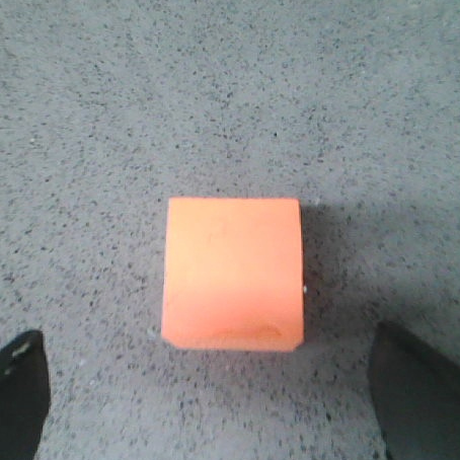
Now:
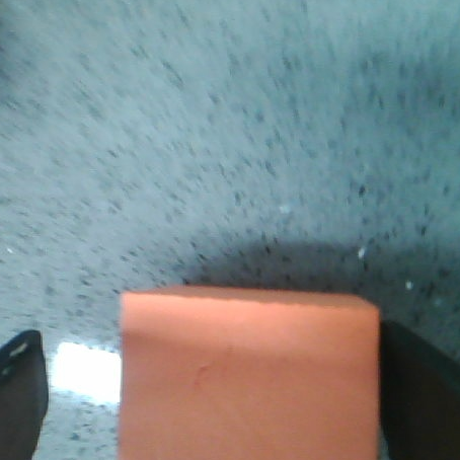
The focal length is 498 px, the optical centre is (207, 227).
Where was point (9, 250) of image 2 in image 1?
out of view
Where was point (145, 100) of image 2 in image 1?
out of view
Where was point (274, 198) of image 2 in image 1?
out of view
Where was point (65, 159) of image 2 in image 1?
out of view
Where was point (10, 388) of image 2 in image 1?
on the gripper
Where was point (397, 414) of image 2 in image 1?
on the gripper
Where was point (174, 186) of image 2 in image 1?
out of view
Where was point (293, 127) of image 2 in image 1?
out of view
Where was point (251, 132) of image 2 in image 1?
out of view
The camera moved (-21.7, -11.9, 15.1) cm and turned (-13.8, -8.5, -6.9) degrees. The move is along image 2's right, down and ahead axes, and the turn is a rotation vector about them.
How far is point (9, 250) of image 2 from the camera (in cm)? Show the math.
Same point in image 1: out of view, so can't triangulate
Estimated depth ≈ 19.0 cm
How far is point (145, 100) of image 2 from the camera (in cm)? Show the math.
Same point in image 1: out of view, so can't triangulate
Estimated depth ≈ 18.5 cm
